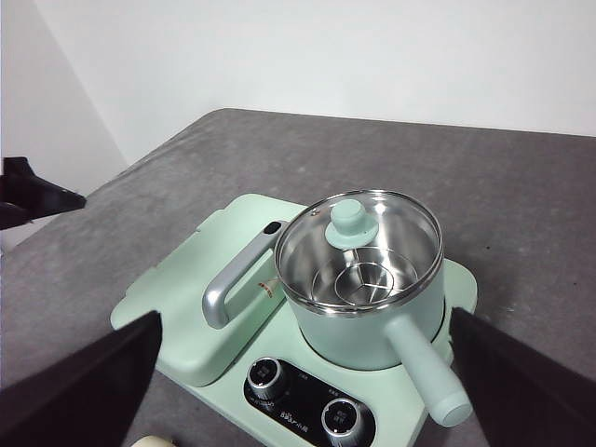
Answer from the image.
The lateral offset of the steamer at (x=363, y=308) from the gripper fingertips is 4.6 centimetres to the right.
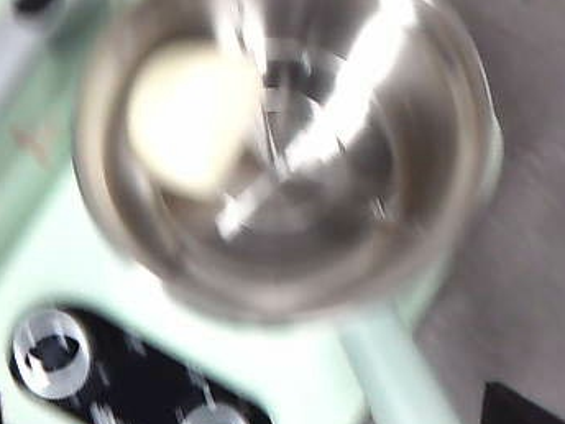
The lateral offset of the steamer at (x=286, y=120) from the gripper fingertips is 1.9 centimetres to the right.
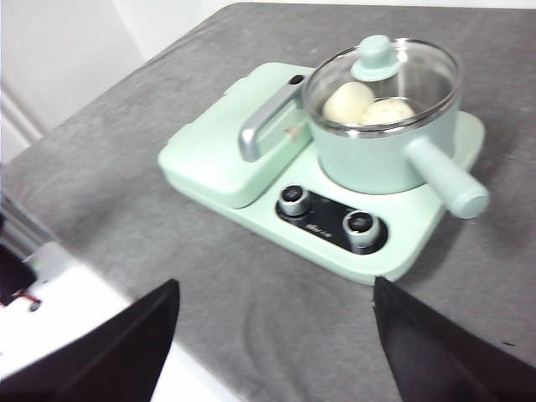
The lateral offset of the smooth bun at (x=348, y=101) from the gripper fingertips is 8.3 centimetres to the right.
